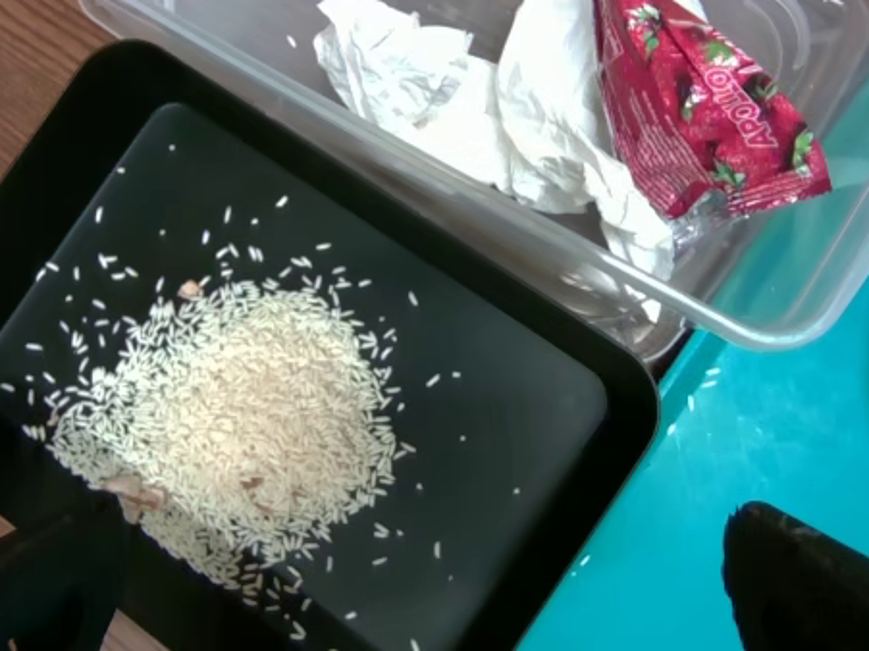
Looking at the image, does the red wrapper at (711, 133) sit to the right of the end effector? True or false?
True.
Is the target, the black tray at (550, 403), left or right of where the fingers are? Tell me briefly.
My answer: right.
How much reach is still needed along the approach axis to get level with the red wrapper at (711, 133)? [cm] Tell me briefly.
Looks like 14.3 cm.
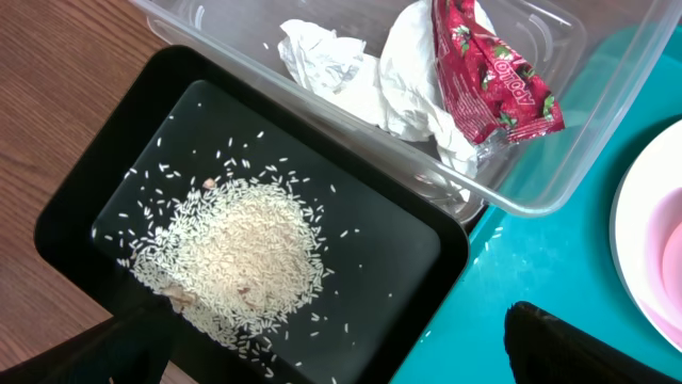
Looking at the image, does the red snack wrapper at (498, 96) sit to the right of the end effector? True or false?
True.
How much reach is still needed along the approach axis to get level with the red snack wrapper at (498, 96)? [cm] Tell me briefly.
Looks like 14.3 cm.
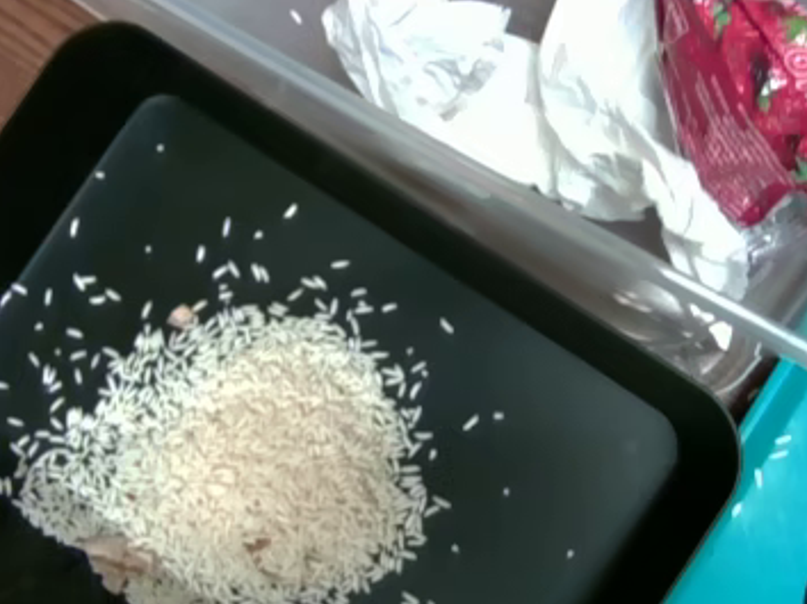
Looking at the image, does the red wrapper at (789, 124) sit to the right of the end effector? True or false?
True.
How much reach is still needed along the approach axis to get level with the red wrapper at (789, 124)? [cm] Tell me briefly.
Looks like 14.3 cm.
